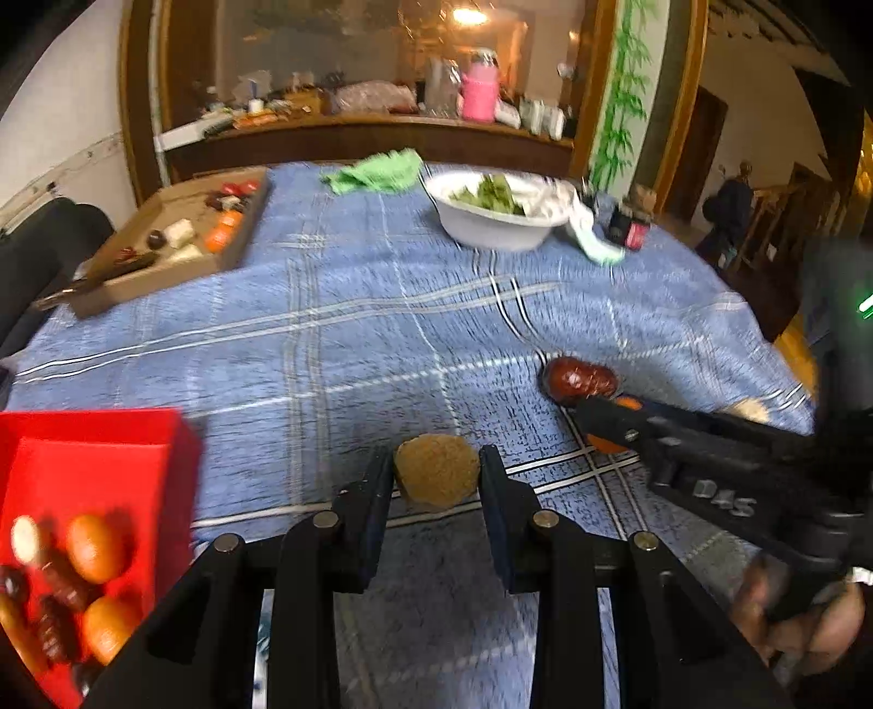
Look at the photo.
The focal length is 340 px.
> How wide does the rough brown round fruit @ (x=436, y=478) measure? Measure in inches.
1.1 inches
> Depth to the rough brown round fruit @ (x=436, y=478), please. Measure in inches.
4.1 inches
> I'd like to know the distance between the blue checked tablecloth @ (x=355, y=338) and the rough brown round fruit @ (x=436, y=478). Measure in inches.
5.3 inches
